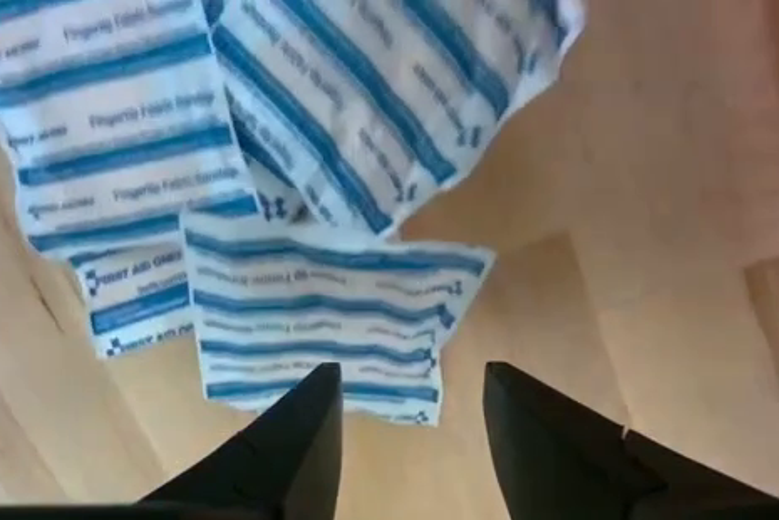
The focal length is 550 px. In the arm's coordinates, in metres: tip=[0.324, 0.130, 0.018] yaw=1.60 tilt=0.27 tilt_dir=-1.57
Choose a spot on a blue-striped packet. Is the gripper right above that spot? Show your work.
Blue-striped packet: at (379, 84)
Where the gripper would land: (445, 344)
Offset right in the image ≈ -0.011 m
Offset up in the image ≈ 0.057 m
Image right, in the arm's axes = (cos(yaw), sin(yaw)) = (cos(1.60), sin(1.60)) = (-0.029, 1.000)
Image up, in the arm's axes = (-sin(yaw), cos(yaw)) = (-1.000, -0.029)
Move = offset right × image right + offset up × image up = -0.011 × (-0.029, 1.000) + 0.057 × (-1.000, -0.029) = (-0.057, -0.013) m
New position = tip + move = (0.324, 0.130) + (-0.057, -0.013) = (0.267, 0.117) m
Distance to move = √((-0.057)² + (-0.013)²) = 0.058 m
Lined up (within 0.02 m)? 0.058 ≥ 0.02, so no
